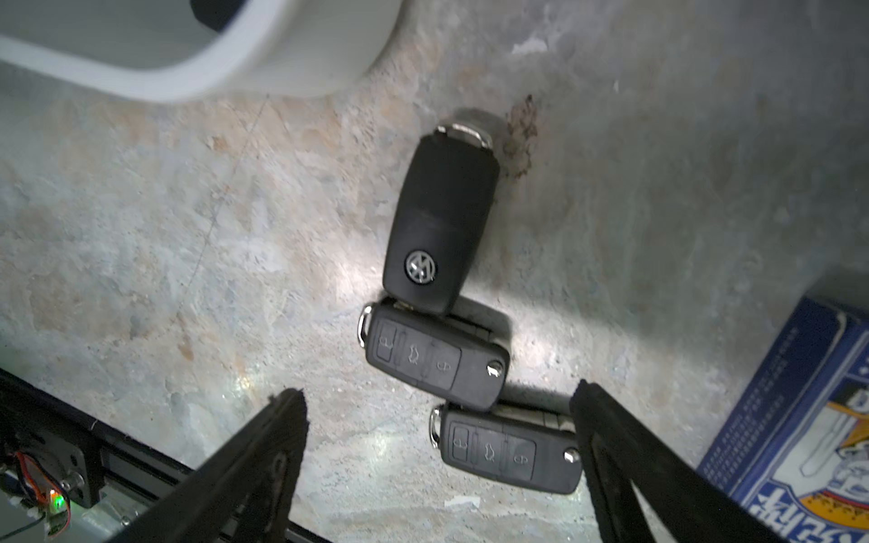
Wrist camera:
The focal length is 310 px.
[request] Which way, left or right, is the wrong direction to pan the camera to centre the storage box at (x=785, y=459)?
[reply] Left.
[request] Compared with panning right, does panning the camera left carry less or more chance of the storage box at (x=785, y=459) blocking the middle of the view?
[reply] Less.
